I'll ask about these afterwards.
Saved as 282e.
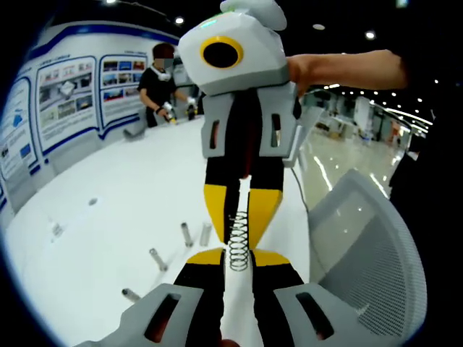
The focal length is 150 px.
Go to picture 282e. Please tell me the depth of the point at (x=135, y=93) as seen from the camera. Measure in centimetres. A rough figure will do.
183 centimetres
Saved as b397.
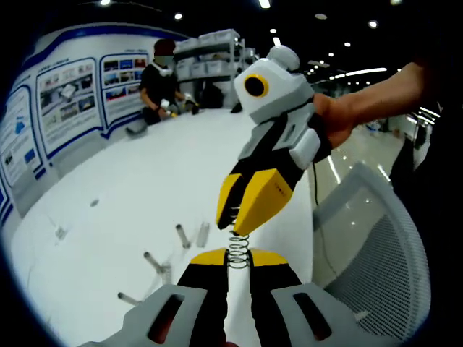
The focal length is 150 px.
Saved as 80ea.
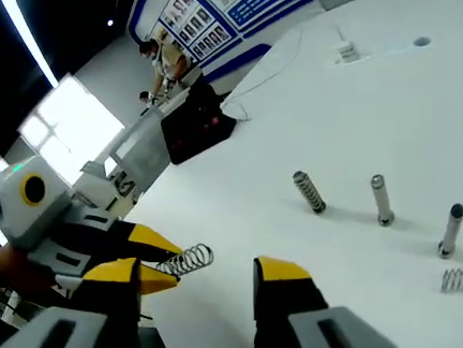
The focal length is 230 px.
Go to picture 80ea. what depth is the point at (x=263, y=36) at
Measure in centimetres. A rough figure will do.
235 centimetres
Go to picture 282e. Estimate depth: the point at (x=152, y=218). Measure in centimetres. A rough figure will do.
31 centimetres
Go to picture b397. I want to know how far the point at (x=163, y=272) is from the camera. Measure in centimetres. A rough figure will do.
20 centimetres
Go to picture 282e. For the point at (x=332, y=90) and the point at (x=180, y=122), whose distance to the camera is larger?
The point at (x=332, y=90)
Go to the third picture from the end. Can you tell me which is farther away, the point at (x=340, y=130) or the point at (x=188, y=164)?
The point at (x=340, y=130)
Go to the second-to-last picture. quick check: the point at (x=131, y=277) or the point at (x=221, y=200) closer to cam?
The point at (x=221, y=200)
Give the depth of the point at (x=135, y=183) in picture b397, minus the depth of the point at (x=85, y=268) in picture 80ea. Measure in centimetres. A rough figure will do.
30 centimetres
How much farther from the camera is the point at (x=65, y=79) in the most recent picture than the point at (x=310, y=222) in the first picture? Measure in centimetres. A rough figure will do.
292 centimetres
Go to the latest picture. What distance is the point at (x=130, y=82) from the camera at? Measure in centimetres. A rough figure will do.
399 centimetres
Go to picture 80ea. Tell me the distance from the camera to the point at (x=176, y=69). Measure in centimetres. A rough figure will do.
205 centimetres
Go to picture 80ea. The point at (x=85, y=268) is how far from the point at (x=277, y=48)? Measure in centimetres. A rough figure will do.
98 centimetres
